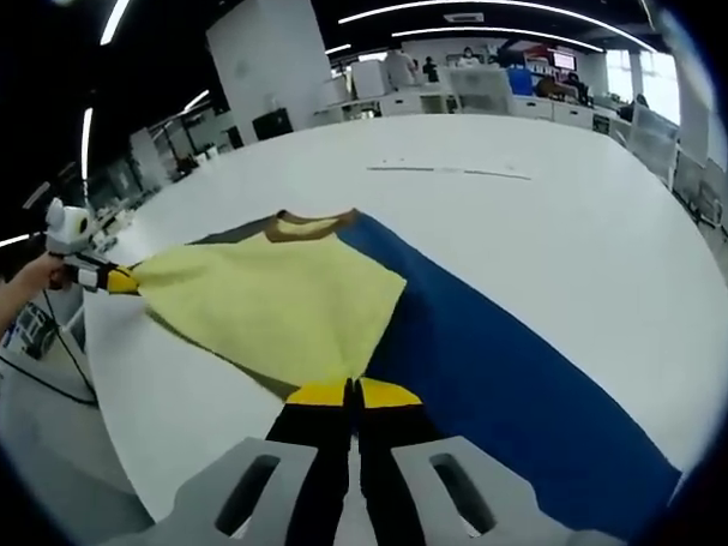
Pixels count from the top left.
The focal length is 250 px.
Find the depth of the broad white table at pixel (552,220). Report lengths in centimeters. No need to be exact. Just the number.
23

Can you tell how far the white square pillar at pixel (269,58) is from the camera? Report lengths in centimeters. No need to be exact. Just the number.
197

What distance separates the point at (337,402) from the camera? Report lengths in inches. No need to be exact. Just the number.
3

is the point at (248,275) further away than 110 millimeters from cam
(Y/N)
Y

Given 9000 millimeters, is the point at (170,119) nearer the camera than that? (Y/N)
Y

